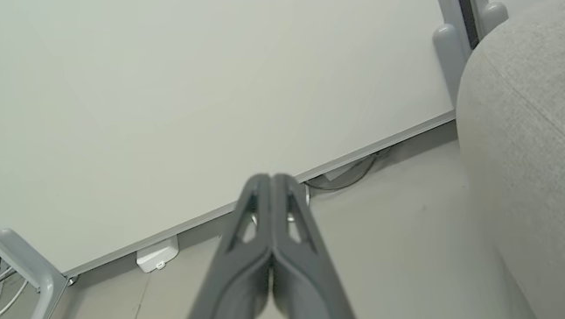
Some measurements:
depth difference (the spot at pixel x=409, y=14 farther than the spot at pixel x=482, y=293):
10.6 cm
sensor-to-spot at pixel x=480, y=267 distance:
62.6 cm
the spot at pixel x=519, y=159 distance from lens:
33.0 cm
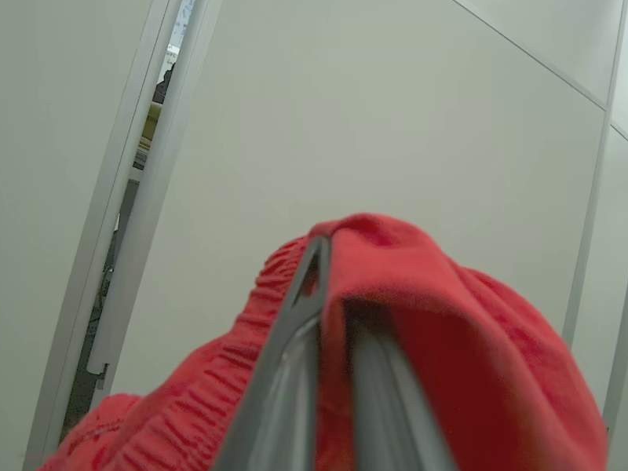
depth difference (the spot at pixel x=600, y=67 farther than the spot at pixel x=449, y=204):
18.2 cm
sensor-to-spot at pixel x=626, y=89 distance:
97.4 cm
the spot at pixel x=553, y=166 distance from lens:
92.9 cm
